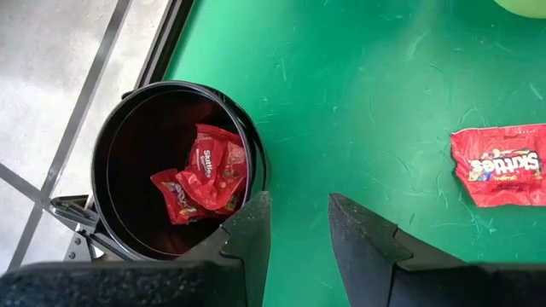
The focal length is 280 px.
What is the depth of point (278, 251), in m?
0.308
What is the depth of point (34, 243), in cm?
147.9
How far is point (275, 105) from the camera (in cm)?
31.8
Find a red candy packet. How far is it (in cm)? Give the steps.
Location: (497, 153)
Edge pixels: (498, 127), (500, 205)
Size in pixels = √((500 - 498)² + (205 - 127)²) = 78 px
True size ≈ 7.2 cm
Depth = focal length · true size / size in pixels = 280 · 7.2 / 78 = 25.8 cm
